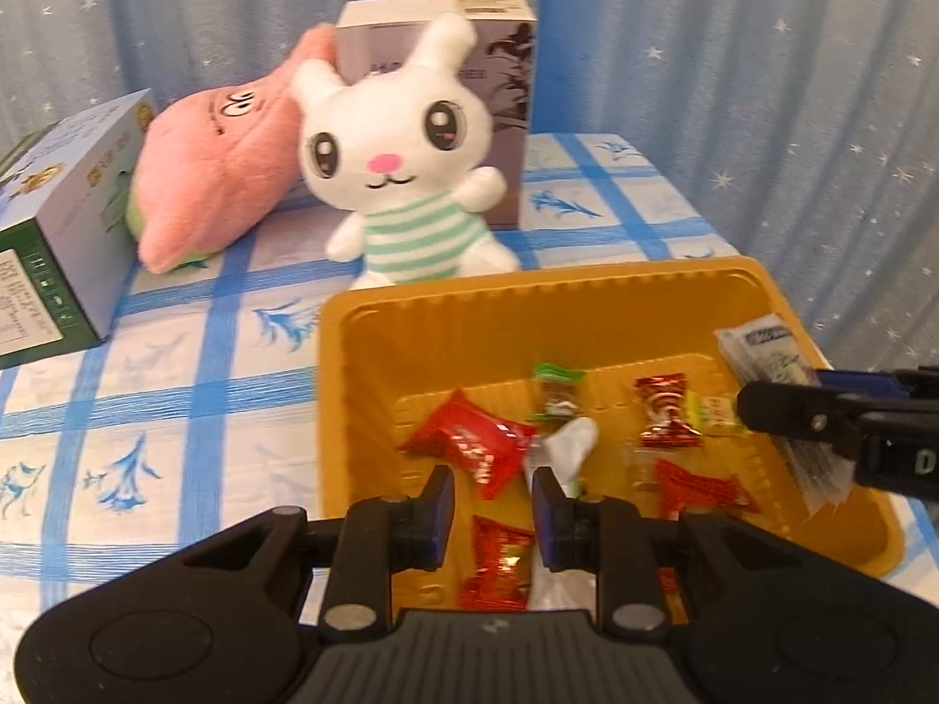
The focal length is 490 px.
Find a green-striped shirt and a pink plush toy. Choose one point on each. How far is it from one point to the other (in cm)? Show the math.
Green-striped shirt: pixel (421, 239), depth ≈ 29.3 cm
Pink plush toy: pixel (216, 162), depth ≈ 30.6 cm
Offset across the image ≈ 18.1 cm
Depth offset = 30.6 − 29.3 = 1.3 cm
Total distance = √(offset across the image² + depth offset²) = √(18.1² + 1.3²) = 18.1 cm
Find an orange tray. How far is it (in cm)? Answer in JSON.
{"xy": [400, 349], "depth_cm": 26.7}
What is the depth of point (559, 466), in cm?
24.1
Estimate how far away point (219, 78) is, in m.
0.465
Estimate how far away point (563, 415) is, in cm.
27.0
